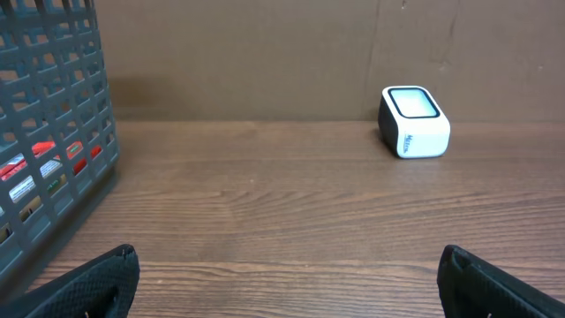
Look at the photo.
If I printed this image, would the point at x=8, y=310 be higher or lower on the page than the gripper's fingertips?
lower
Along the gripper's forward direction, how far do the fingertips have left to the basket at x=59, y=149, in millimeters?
200 millimeters
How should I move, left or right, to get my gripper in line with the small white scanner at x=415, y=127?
right
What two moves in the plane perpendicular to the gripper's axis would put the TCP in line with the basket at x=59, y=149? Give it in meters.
0.234 meters to the left, 0.049 meters down
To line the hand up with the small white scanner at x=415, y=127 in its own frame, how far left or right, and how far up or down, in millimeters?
211 millimeters to the right, 82 millimeters down
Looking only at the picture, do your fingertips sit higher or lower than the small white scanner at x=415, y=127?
lower
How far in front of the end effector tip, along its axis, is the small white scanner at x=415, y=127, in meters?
0.364 meters
